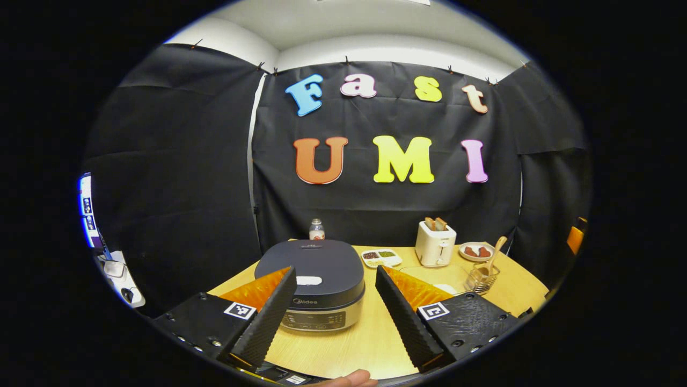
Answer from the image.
Give me the depth of the spot at (233, 156). (in cm) A rough figure will do.
Answer: Roughly 81cm.
Check whether the spot at (396, 81) lies at a greater depth than the closed cooker at pixel (316, 285).
Answer: Yes.
From the camera, how far is the spot at (452, 129) (cm)? A rough figure will do.
Answer: Roughly 77cm.
How distant is the closed cooker at pixel (316, 285) from the spot at (402, 143) (cm)? A rough figure will do.
Answer: Roughly 87cm.
Give the 3D distance separating the spot at (396, 81) and the spot at (452, 129). (in cm) A rough figure will do.
Answer: Roughly 48cm.
Find how much deeper the spot at (402, 143) is than the spot at (441, 265) in this image. (in cm) A rough figure will do.
Answer: Roughly 34cm.
The spot at (441, 265) and the spot at (321, 69): distance (cm)? A rough figure will do.
Answer: Roughly 143cm.
